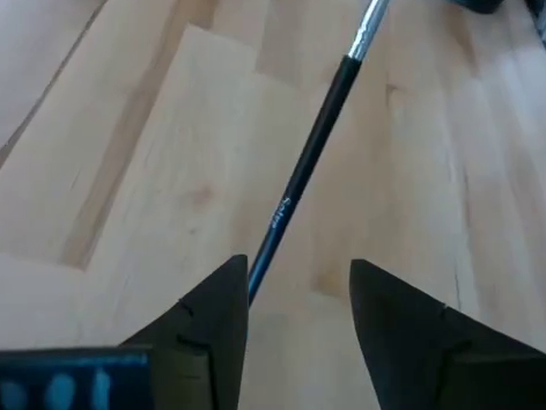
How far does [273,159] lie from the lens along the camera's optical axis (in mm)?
190

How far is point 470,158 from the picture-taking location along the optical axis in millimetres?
243

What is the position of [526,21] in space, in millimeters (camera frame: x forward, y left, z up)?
(389, -264, 191)

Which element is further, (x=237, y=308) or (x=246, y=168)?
(x=246, y=168)

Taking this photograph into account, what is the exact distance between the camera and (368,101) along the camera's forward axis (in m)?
0.237

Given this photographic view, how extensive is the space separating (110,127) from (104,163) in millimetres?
19

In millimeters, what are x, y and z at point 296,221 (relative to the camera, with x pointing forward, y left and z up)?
(176, -11, -8)

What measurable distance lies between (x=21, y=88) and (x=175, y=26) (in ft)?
0.298

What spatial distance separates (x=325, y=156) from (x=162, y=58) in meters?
0.101

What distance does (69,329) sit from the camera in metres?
0.125

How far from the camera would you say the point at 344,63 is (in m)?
0.115

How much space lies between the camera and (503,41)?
0.347m

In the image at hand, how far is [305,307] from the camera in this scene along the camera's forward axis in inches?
6.17

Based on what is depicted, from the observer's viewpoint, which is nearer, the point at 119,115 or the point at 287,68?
the point at 119,115

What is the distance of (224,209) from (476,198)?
0.509ft

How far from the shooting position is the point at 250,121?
19.7 centimetres

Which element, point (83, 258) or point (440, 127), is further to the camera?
point (440, 127)
